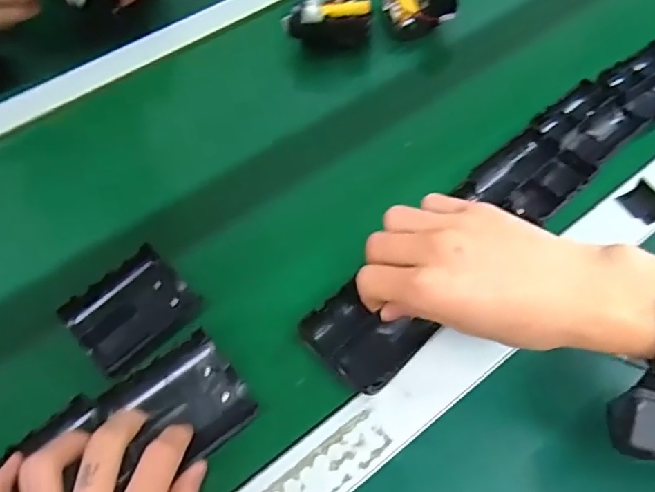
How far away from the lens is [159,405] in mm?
346

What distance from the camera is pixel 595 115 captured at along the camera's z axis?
0.472 m

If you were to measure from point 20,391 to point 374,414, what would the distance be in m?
0.323

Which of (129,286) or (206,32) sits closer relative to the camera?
(129,286)

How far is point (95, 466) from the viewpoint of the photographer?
284 millimetres

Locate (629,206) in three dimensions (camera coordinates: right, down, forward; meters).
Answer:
(0.232, -0.031, 0.425)

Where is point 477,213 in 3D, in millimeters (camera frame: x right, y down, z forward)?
(87, -19, 321)

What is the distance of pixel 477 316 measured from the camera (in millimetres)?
295

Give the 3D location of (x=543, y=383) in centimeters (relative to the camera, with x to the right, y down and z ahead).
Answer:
(25.0, 15.9, 64.0)

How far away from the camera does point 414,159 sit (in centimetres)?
57.2

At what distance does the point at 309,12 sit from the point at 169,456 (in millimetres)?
417

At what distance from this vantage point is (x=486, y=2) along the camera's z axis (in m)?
0.639

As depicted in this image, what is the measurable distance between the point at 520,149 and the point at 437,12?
18.0 centimetres

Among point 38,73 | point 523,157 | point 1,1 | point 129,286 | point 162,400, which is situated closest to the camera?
point 162,400

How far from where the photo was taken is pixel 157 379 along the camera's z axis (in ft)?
1.160

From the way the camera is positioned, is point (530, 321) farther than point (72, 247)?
No

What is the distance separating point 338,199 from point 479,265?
0.890ft

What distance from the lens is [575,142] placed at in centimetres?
46.7

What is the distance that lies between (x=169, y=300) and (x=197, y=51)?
0.372 m

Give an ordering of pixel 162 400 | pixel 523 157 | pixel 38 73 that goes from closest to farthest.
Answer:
pixel 162 400 < pixel 523 157 < pixel 38 73

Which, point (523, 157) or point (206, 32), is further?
point (206, 32)

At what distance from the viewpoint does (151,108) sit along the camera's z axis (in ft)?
2.053

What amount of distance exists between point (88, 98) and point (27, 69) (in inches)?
3.46
